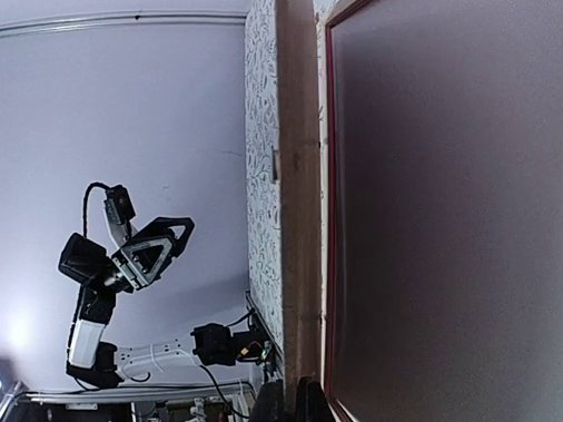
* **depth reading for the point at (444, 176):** 23 cm.
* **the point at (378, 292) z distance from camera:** 32 cm.
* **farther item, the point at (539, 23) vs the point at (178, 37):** The point at (178, 37).
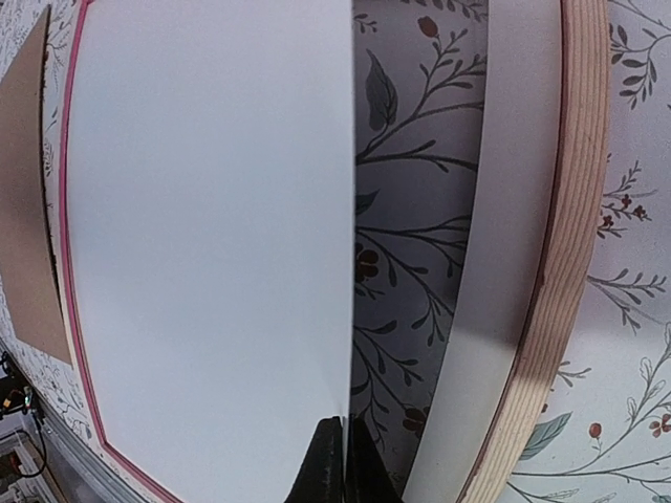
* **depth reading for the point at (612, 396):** 10 cm.
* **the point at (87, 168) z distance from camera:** 21 cm.
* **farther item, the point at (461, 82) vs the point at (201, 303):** The point at (201, 303).
